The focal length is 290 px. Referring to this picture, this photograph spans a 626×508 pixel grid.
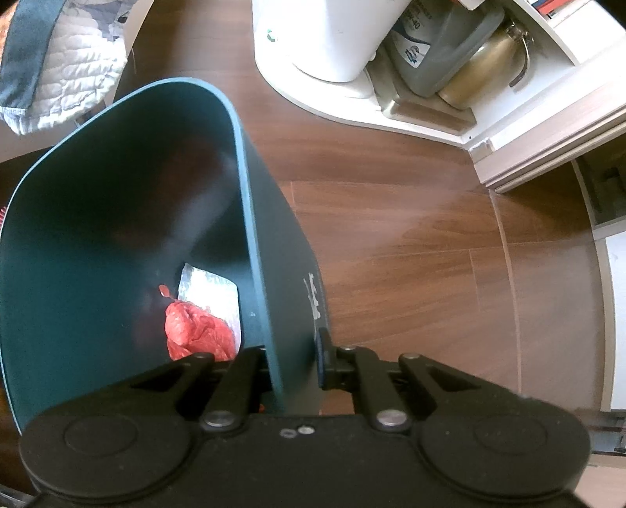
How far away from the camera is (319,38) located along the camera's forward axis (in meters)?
0.413

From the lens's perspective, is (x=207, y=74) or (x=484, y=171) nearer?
(x=207, y=74)

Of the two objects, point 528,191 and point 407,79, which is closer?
point 407,79

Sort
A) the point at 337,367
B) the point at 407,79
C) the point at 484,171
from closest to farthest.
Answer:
the point at 337,367
the point at 407,79
the point at 484,171

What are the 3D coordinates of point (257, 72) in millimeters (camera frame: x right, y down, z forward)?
(-102, -398, 489)

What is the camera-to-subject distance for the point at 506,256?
61.5 cm

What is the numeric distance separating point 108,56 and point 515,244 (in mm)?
890

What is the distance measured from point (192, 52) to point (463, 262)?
2.422 feet

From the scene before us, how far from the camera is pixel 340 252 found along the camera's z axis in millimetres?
467

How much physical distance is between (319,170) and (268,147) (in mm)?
96

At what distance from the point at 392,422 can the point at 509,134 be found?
739mm

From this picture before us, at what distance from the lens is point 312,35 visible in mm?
414

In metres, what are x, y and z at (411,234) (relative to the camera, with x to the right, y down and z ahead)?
(0.197, -0.063, 0.521)

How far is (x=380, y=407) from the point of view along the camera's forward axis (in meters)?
0.061

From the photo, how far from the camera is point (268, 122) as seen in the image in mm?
475

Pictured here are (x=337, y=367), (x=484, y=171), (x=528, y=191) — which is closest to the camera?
(x=337, y=367)

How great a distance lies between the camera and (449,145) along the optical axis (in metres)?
0.619

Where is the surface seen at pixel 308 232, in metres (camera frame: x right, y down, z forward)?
(0.001, -0.055, 0.455)

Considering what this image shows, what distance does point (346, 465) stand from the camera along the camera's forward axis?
43mm

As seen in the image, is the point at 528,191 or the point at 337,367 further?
the point at 528,191

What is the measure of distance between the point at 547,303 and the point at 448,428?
0.944 m

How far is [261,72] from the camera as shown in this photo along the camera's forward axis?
486mm

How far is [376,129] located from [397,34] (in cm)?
23.5
